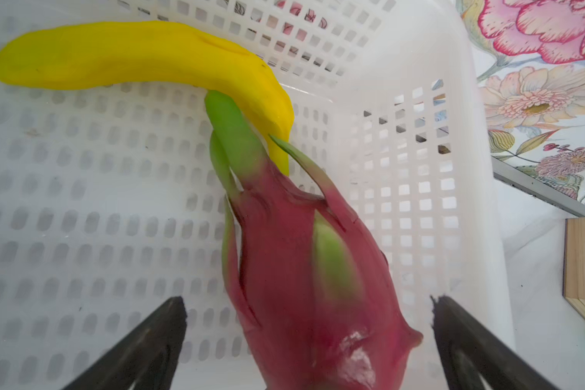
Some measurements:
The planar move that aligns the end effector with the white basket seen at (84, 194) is 12.2 centimetres left and 1.3 centimetres up.
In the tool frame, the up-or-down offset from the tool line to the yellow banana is 7.6 centimetres up.
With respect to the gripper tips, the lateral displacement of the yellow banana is 11.3 centimetres left.
